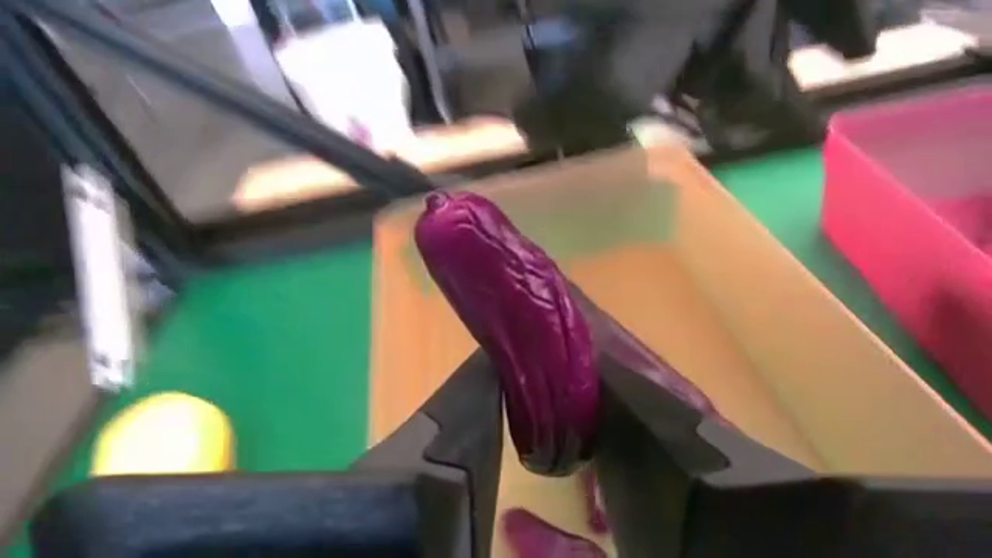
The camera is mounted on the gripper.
To bring the fingertips to the dark purple eggplant @ [512, 332], the gripper must move 0.8 cm left, 1.7 cm up and 1.7 cm back.
